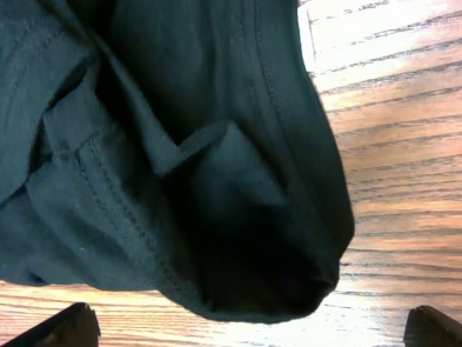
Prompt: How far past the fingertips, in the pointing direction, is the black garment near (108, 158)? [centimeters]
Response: 6.5 cm

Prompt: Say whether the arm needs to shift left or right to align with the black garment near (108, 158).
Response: Left

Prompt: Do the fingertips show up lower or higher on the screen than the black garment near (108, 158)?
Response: Lower

